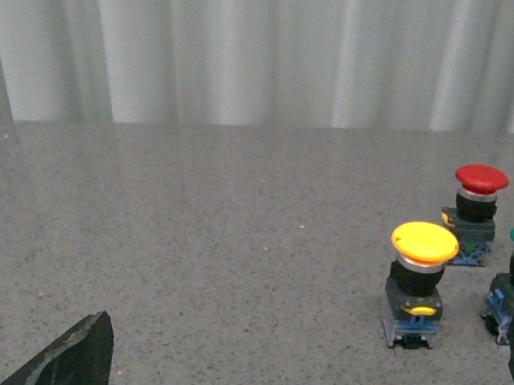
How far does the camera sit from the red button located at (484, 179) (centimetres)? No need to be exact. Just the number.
35
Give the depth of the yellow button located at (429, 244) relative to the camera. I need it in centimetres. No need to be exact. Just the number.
28
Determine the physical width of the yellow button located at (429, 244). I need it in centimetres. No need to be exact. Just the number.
4
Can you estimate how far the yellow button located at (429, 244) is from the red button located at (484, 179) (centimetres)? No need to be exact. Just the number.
11
